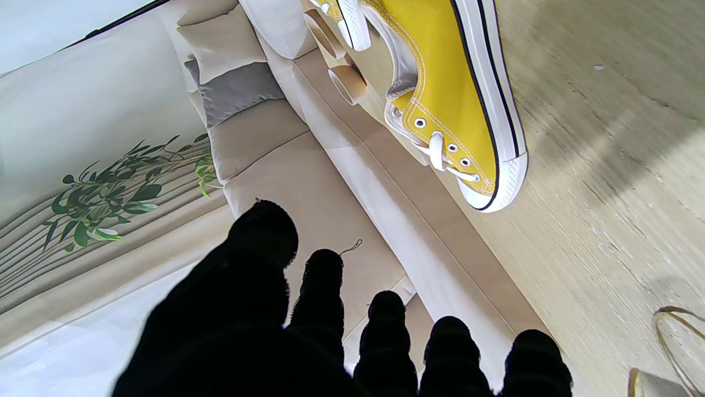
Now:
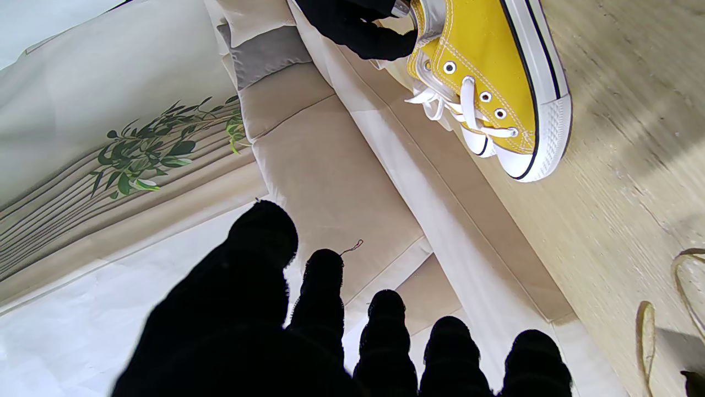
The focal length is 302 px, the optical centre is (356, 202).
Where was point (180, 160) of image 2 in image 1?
[144, 206]
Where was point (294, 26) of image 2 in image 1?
[265, 62]
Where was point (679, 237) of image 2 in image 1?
[658, 295]
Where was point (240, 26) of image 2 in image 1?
[209, 62]
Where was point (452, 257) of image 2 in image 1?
[435, 294]
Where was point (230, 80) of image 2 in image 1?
[199, 117]
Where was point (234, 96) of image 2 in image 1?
[204, 134]
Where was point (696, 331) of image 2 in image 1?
[680, 380]
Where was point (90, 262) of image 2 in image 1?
[41, 325]
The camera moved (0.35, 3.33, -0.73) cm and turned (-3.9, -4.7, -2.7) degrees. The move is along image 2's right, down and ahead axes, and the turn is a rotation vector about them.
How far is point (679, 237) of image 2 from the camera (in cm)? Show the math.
In image 1: (658, 295)
Lens distortion: too large to triangulate
Depth ≈ 18.2 cm
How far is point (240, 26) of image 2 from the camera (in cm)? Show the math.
In image 1: (209, 62)
Lens distortion: small
Without the rotation = (209, 62) rotated by (3.9, 4.7, 2.7) degrees = (241, 35)
Disparity in y = 35 − 26 = 9 px, too small to triangulate
Depth ≈ 81.2 cm
